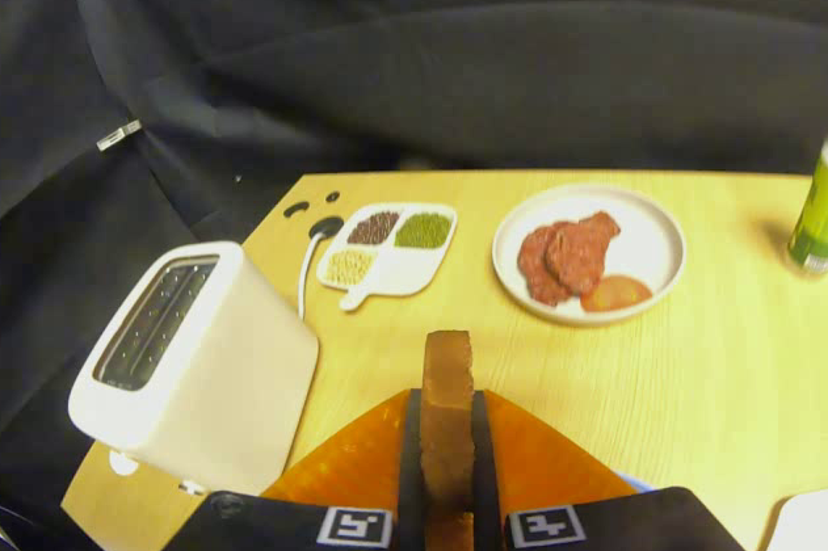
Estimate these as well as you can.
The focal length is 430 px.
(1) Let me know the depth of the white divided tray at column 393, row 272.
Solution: I'd estimate 479 mm.
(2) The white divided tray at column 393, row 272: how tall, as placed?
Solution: It stands 21 mm high.
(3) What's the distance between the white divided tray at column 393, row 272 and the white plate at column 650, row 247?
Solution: 289 mm or so.
